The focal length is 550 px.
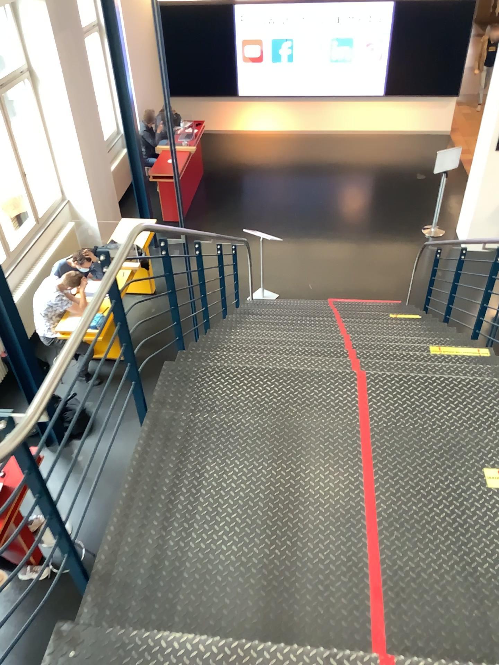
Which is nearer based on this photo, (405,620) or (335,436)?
(405,620)

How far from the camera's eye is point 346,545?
7.48ft

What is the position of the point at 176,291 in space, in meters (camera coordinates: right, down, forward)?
(-0.48, -0.23, 3.69)

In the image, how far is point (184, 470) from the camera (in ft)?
8.56

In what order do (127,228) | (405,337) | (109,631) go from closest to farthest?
1. (109,631)
2. (127,228)
3. (405,337)

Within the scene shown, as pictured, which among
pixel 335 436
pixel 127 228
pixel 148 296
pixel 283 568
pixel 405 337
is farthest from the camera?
pixel 405 337

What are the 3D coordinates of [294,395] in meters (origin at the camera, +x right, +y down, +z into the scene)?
(0.24, 0.37, 2.97)

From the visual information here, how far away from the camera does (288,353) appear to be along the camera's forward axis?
3438 millimetres

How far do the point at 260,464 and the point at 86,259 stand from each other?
1235 mm

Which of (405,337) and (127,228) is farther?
(405,337)

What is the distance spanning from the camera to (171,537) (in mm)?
2336

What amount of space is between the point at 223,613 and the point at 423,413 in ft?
4.63

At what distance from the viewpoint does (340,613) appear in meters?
2.07

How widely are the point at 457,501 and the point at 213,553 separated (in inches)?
42.7

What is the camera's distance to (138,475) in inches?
102

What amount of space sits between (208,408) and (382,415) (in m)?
0.91

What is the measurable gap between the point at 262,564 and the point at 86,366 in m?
1.08

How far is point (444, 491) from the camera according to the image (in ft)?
8.07

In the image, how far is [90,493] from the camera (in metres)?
2.41

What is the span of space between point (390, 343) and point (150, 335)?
70.7 inches

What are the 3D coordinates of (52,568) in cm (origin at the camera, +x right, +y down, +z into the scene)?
(-72, 89, 201)

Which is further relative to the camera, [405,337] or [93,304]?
[405,337]

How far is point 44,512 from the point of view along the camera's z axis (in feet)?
6.44
